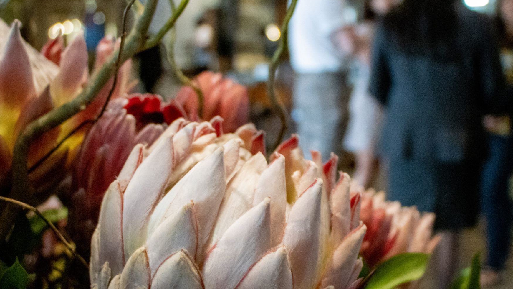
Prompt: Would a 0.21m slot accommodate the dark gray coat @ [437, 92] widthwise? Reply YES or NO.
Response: NO.

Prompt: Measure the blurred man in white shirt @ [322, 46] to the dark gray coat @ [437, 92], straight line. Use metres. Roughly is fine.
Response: 1.1

